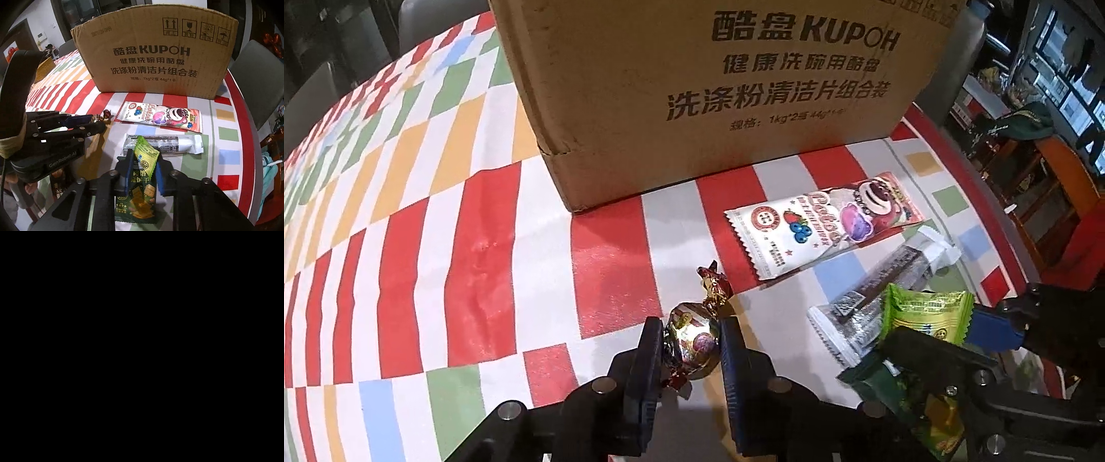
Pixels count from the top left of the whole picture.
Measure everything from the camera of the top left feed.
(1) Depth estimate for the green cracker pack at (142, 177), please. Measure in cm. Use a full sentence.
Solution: The green cracker pack at (142, 177) has a depth from the camera of 11.2 cm.
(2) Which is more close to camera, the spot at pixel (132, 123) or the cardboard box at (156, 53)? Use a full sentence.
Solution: Of the spot at pixel (132, 123) and the cardboard box at (156, 53), the shallower in depth is the cardboard box at (156, 53).
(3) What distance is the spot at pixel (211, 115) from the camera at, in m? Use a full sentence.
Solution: The spot at pixel (211, 115) sits 0.156 m from the camera.
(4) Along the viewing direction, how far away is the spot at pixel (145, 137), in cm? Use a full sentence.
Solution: The spot at pixel (145, 137) is at a depth of 13.8 cm.
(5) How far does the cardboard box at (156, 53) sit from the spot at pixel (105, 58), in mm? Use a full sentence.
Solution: As the crow flies, the spot at pixel (105, 58) to the cardboard box at (156, 53) is 78 mm.
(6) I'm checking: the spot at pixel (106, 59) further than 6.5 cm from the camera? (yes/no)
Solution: Yes.
